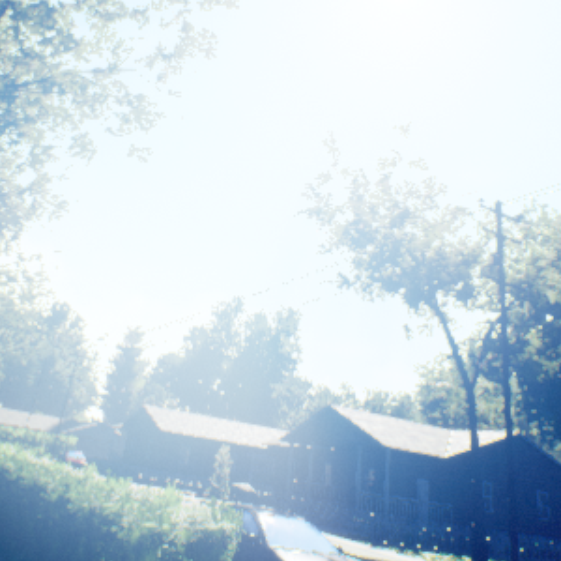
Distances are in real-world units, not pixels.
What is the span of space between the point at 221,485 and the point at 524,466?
781 inches

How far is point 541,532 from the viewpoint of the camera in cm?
4108

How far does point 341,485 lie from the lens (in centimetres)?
4679

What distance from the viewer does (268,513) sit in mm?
12909

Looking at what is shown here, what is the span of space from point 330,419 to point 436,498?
7.51m

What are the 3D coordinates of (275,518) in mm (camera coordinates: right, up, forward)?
(-151, -4498, 12775)

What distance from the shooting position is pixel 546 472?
42495 millimetres

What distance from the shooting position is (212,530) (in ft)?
23.0

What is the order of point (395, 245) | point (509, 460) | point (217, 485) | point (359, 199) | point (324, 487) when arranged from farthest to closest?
point (324, 487), point (217, 485), point (395, 245), point (359, 199), point (509, 460)

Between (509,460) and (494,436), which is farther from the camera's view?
(494,436)

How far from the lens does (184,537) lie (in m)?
6.92

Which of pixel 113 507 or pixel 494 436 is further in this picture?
pixel 494 436

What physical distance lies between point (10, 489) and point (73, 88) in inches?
489

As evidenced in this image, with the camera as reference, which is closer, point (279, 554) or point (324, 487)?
point (279, 554)

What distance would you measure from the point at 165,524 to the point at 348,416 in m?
33.3

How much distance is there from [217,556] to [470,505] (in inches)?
1381

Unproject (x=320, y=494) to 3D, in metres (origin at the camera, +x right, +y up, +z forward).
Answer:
(2.58, -14.24, 45.04)

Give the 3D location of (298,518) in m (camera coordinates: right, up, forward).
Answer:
(0.30, -4.63, 13.16)

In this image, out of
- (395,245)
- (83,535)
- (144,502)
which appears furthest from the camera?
(395,245)

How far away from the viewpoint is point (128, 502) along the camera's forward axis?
778cm

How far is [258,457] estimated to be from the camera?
5967cm

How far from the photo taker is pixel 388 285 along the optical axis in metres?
32.9

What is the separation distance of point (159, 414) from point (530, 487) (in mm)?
34372
